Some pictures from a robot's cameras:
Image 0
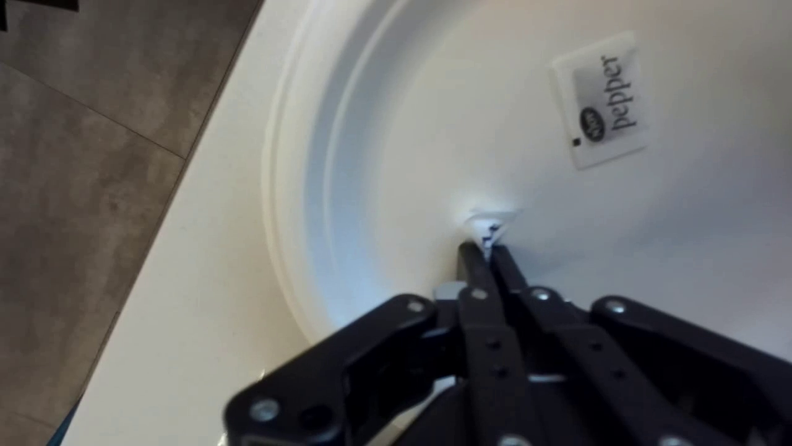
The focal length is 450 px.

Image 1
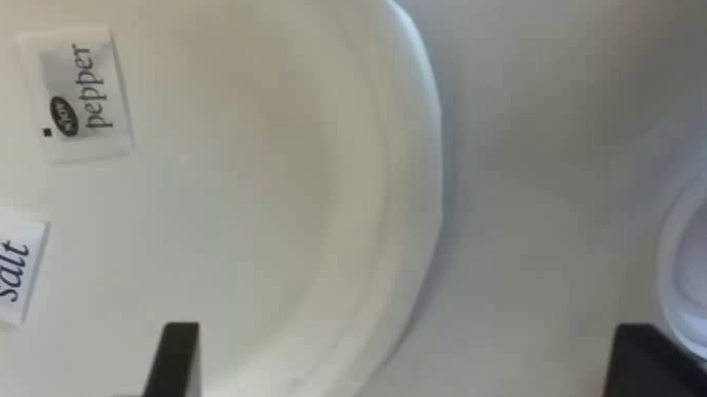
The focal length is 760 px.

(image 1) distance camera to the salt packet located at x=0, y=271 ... 24 cm
